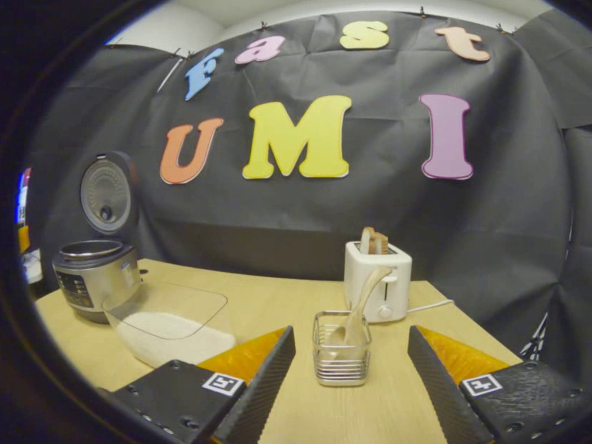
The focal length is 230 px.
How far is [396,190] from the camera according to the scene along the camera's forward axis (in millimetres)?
600

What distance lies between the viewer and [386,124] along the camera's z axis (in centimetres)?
60.1

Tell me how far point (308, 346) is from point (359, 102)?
74.8 centimetres

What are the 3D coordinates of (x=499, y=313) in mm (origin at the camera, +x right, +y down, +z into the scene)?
(600, 306, 450)

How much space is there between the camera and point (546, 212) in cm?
39.7

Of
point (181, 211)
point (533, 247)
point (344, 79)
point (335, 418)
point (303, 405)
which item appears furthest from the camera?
point (181, 211)

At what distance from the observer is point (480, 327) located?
31.8cm

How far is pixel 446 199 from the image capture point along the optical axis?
1.812 feet

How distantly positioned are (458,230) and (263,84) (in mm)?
907

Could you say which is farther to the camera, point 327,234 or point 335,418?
point 327,234

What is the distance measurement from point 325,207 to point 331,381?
521 millimetres

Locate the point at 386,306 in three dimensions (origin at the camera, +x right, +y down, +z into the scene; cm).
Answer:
(17.0, 18.3, 39.6)

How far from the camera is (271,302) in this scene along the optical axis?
0.547 m

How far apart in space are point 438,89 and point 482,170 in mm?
332

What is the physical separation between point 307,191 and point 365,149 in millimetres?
219

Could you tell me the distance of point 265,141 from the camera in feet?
2.430

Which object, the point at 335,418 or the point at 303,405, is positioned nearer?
the point at 335,418

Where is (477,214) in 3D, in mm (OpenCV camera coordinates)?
(505, -41, 520)

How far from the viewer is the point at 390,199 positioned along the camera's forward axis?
2.001 ft

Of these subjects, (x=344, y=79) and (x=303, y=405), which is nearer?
(x=303, y=405)

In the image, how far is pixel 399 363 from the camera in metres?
0.269

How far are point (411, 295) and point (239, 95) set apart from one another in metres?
1.010

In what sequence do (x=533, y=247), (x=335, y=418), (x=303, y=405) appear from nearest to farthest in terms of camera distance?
(x=335, y=418)
(x=303, y=405)
(x=533, y=247)
